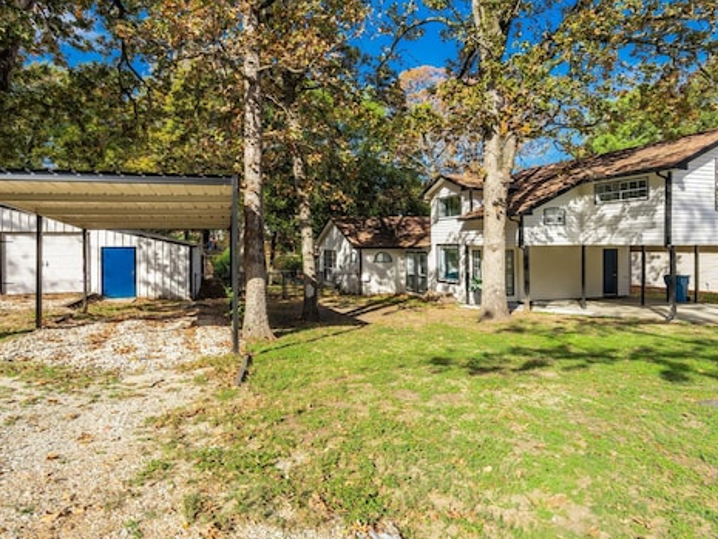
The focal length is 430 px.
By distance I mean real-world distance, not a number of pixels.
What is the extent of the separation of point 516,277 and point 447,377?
38.2 ft

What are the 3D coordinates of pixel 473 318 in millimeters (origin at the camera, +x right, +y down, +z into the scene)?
(3575, 1519, 13726)

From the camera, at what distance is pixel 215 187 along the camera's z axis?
7709 millimetres

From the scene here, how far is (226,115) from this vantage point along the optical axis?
12.1m

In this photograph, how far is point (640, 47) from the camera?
12.1 meters

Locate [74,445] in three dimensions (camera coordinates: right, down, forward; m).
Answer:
(-2.88, 1.78, 4.49)

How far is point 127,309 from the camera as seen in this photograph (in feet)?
49.4

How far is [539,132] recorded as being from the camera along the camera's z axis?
37.9ft

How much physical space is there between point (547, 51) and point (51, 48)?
1253cm

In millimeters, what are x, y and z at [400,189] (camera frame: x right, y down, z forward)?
(2620, -5097, 27161)

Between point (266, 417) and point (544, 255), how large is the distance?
14657 mm

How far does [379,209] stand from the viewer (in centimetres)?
2718

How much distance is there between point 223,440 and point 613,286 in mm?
18526

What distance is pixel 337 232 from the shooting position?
77.2 ft

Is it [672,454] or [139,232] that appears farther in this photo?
[139,232]

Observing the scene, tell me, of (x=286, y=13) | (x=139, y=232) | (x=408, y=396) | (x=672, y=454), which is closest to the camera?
(x=672, y=454)

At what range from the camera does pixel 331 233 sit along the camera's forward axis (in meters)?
24.3

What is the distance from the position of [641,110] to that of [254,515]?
46.5 feet

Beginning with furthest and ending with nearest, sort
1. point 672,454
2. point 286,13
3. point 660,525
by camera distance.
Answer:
1. point 286,13
2. point 672,454
3. point 660,525

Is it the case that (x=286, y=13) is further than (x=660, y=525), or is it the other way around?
(x=286, y=13)

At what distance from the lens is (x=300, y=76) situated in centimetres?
1254

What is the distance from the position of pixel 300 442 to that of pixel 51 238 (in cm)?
1900
